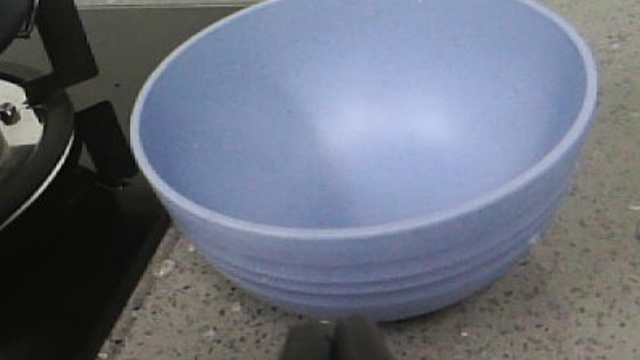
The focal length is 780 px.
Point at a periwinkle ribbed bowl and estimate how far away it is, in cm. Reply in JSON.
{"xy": [361, 145], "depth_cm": 31.4}
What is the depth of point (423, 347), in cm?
25.8
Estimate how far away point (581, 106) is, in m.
0.233
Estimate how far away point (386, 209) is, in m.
0.298
